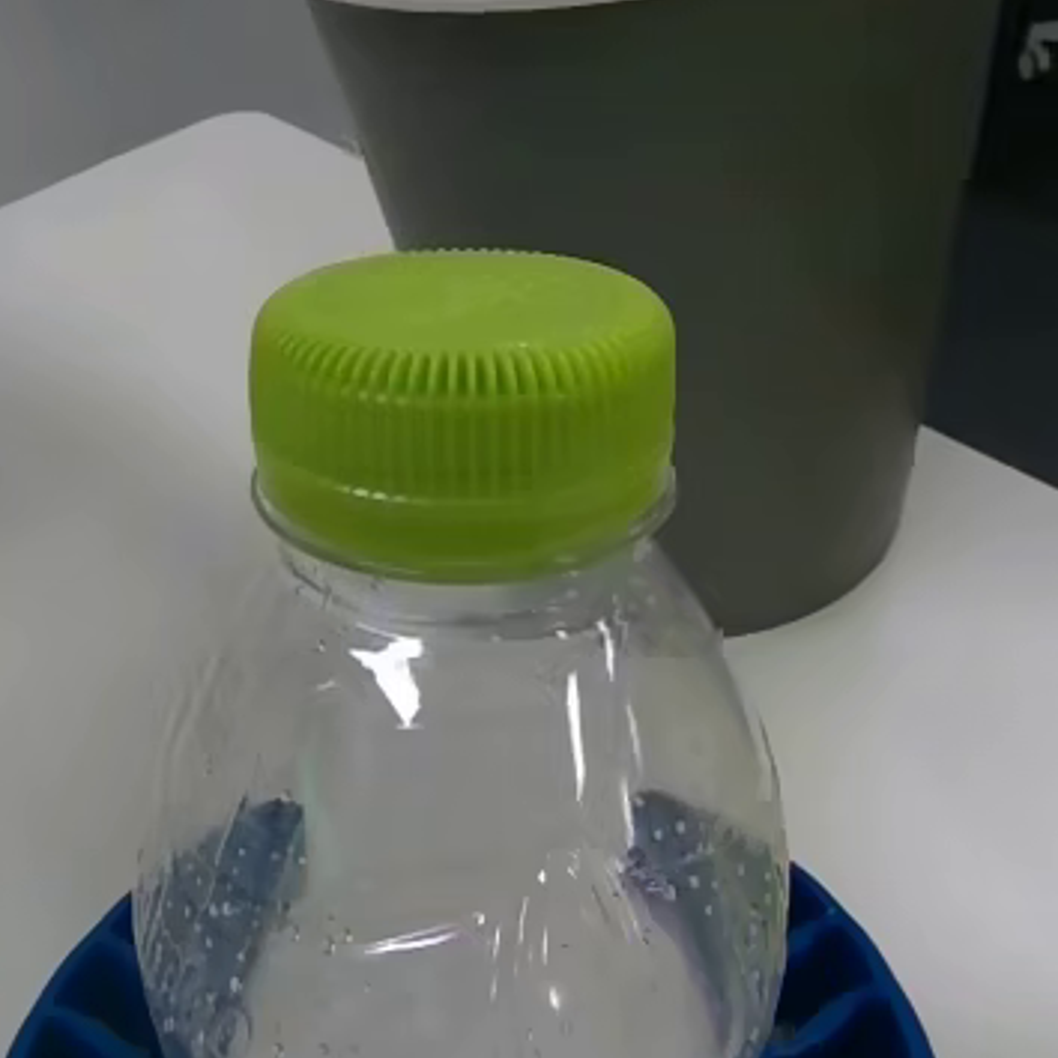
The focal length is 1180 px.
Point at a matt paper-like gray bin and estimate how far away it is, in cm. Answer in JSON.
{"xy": [769, 64], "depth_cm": 25.9}
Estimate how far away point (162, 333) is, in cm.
63.6
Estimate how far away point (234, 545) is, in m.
0.487
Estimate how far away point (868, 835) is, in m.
0.336
